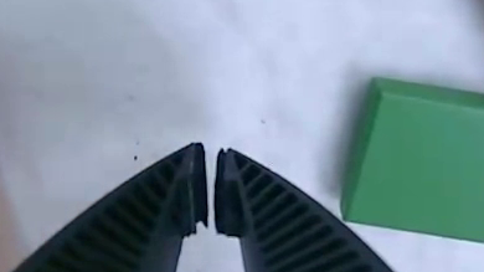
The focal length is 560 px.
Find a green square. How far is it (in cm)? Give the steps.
Location: (437, 150)
Edge pixels: (427, 232), (450, 90)
Size in pixels = √((450 − 427)² + (232 − 90)²) = 144 px
Physical size ≈ 3.5 cm
Depth = focal length × physical size / size in pixels = 560 × 3.5 / 144 = 13.6 cm
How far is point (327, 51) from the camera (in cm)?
12.6
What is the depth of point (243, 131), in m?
0.135
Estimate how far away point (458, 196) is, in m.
0.129
